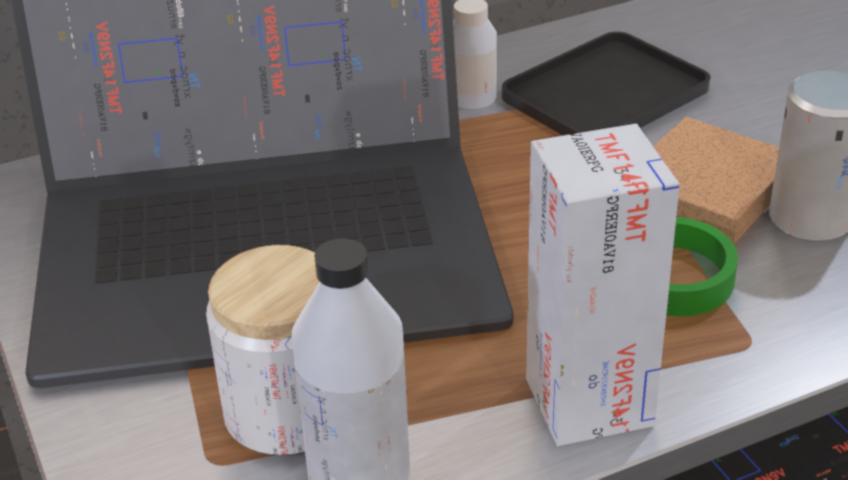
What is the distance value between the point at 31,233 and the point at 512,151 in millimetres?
416

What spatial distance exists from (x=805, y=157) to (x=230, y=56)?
1.540ft

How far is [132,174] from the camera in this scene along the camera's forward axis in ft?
3.748

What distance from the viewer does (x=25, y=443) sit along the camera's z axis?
64.97 inches

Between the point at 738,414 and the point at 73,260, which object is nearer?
the point at 738,414

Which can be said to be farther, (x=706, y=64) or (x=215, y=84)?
(x=706, y=64)

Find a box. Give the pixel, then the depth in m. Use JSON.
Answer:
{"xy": [598, 280], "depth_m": 0.820}

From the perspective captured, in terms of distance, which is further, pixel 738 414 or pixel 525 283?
pixel 525 283

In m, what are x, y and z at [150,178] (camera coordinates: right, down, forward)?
(-0.233, -0.052, 1.146)

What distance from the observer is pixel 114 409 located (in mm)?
942

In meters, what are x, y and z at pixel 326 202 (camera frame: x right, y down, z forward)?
(-0.081, -0.031, 1.111)

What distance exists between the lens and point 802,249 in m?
1.062

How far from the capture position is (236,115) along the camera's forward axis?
113.6 cm

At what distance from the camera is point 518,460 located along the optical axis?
891mm

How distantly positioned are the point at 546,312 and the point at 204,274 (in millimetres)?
304

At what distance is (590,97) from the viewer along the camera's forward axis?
4.098ft

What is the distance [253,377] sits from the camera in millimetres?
854

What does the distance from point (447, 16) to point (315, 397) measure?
44.6 cm
